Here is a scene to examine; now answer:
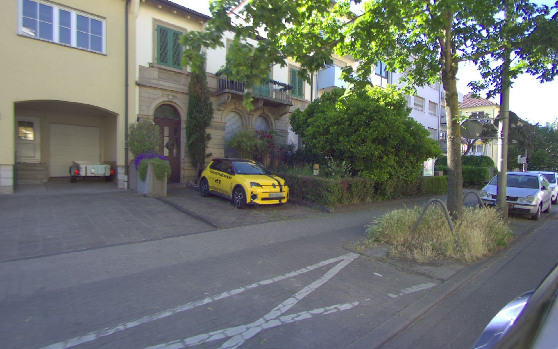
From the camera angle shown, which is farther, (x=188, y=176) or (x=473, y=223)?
(x=188, y=176)

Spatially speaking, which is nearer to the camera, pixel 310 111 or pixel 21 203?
pixel 21 203

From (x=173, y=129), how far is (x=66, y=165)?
678 centimetres

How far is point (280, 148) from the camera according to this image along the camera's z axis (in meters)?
13.9

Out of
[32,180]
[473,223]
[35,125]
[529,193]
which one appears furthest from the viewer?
[35,125]

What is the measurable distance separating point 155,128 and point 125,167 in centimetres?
200

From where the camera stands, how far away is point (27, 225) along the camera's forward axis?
6021 millimetres

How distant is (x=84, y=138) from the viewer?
15731 mm

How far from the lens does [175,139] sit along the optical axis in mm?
14440

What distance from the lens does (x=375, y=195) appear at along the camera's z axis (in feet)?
37.9

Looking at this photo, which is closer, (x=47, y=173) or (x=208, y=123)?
(x=208, y=123)

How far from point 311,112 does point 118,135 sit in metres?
8.33

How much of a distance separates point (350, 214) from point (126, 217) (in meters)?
6.10

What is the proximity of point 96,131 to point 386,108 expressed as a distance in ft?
49.4

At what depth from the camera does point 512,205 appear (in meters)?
9.16

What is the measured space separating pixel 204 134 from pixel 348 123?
633 cm

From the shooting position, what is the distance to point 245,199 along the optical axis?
8.80 metres

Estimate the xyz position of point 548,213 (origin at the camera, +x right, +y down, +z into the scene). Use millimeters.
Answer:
(9603, 1447, 10135)

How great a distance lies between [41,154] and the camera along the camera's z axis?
46.7 feet

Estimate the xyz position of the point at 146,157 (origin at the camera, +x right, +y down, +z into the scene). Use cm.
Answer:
(-448, -46, 1001)

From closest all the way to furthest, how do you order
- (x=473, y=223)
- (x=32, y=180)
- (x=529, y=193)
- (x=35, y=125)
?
(x=473, y=223), (x=529, y=193), (x=32, y=180), (x=35, y=125)

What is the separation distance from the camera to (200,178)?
1114 cm

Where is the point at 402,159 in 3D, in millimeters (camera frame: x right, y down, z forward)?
(5273, -473, 11906)
